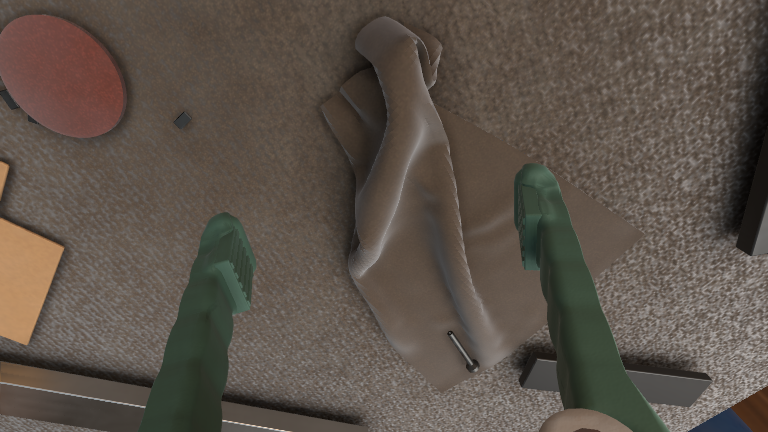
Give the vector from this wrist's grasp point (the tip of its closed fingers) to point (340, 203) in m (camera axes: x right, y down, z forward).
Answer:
(-0.038, -0.013, 0.172)

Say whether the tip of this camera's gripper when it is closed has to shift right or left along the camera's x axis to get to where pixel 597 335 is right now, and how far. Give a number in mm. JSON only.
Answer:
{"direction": "right", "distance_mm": 51}

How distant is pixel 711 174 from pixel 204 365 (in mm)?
430

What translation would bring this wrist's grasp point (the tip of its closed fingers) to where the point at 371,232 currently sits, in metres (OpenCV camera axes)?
(-0.008, 0.012, 0.127)

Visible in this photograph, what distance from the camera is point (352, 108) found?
302 mm

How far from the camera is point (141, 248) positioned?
36.9 centimetres

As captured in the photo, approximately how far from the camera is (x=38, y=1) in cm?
27.0

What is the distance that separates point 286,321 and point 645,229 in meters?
0.385

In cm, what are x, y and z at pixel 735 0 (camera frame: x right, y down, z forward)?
(26.0, -15.9, 27.6)

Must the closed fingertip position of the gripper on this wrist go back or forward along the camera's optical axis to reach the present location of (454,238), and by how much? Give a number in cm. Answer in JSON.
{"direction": "forward", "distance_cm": 15.6}

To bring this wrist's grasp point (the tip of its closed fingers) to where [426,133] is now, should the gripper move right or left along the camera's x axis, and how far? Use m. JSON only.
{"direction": "right", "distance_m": 0.035}

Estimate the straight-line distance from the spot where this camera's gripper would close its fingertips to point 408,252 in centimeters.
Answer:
20.3

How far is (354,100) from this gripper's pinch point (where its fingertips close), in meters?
0.149

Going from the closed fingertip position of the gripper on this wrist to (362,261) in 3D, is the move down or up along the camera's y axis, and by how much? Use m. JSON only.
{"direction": "down", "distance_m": 0.040}

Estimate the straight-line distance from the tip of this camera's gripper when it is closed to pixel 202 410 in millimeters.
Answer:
105

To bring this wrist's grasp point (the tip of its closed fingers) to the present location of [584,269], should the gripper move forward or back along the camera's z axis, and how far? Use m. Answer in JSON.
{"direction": "back", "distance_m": 0.072}

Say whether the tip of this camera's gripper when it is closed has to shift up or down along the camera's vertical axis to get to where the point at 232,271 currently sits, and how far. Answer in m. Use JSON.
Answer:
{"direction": "down", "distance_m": 0.020}

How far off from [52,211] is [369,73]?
0.323 m

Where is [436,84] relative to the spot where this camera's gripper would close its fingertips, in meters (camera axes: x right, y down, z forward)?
(0.045, -0.107, 0.124)

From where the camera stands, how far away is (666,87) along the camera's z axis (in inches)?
11.97
